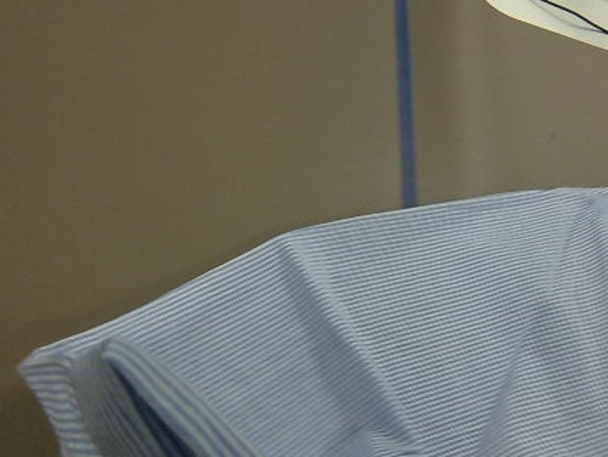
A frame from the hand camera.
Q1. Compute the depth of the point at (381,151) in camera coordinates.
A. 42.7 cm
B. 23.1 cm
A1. A. 42.7 cm

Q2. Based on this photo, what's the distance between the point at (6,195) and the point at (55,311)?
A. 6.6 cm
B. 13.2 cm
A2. A. 6.6 cm

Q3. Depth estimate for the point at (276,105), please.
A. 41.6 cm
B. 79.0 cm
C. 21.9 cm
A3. A. 41.6 cm

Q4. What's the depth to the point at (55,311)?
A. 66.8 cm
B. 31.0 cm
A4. B. 31.0 cm

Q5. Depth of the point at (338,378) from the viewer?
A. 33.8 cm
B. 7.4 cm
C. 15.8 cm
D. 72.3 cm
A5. A. 33.8 cm

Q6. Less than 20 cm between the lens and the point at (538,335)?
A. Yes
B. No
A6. B. No

